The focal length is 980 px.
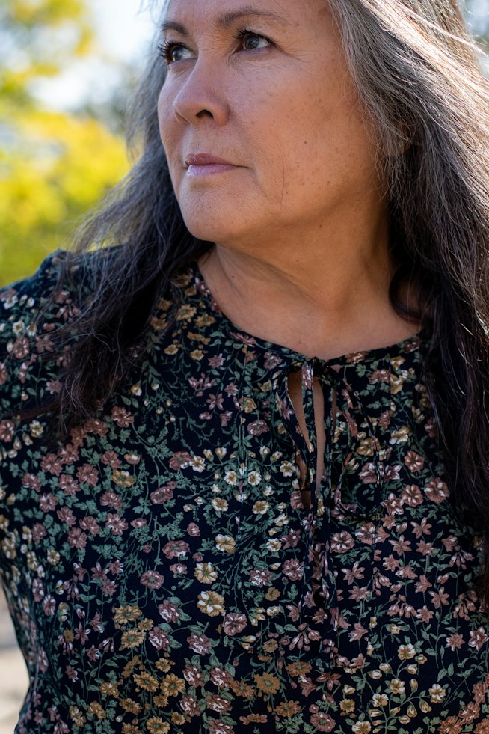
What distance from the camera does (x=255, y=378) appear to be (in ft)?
5.40

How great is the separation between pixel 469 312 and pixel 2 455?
0.86 m

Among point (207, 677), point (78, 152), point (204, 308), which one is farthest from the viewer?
point (78, 152)

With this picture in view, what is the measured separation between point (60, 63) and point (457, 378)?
11.3m

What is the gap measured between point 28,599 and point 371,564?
55 centimetres

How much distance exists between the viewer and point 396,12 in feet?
5.35

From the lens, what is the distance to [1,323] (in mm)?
1654

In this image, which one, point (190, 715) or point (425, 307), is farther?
point (425, 307)

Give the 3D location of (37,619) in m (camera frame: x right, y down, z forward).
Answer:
(-0.32, 0.39, 1.56)

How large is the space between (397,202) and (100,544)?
0.84m

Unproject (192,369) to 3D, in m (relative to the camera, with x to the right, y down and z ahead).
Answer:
(-0.09, 0.00, 1.66)

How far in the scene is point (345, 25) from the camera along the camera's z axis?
1.57m

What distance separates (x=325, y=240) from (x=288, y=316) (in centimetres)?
15

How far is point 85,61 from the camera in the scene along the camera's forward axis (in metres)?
12.1

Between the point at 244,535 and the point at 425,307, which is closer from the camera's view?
the point at 244,535

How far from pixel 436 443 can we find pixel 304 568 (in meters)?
0.35

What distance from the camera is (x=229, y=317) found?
1.73 m

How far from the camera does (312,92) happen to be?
1.56 metres

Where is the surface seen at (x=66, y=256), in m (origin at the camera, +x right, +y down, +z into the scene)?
(-0.33, -0.20, 1.80)

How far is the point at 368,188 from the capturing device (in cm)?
178

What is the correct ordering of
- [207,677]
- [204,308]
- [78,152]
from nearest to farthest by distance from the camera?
[207,677], [204,308], [78,152]

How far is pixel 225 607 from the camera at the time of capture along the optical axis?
58.2 inches
